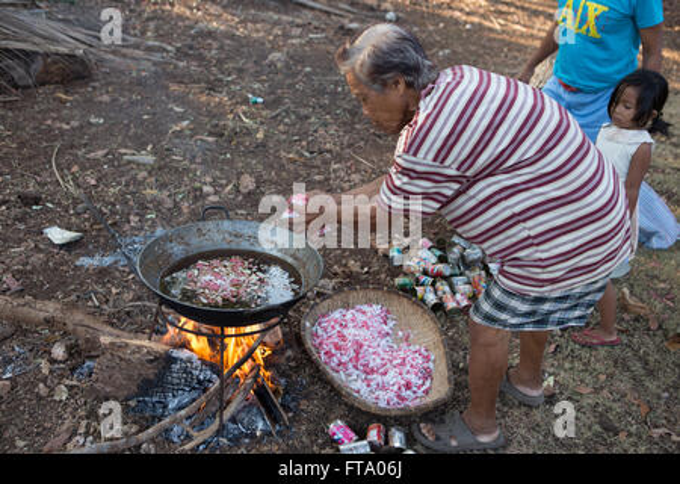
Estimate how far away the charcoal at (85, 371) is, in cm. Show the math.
Edges: (74, 378), (95, 361)
Actual span: about 15.6 cm
Span in pixels = sqrt((95 - 74)^2 + (378 - 361)^2) = 27 px
Focal length: about 540 px
Distance from the camera = focal length * actual span / span in pixels = 540 * 15.6 / 27 = 312.0 cm
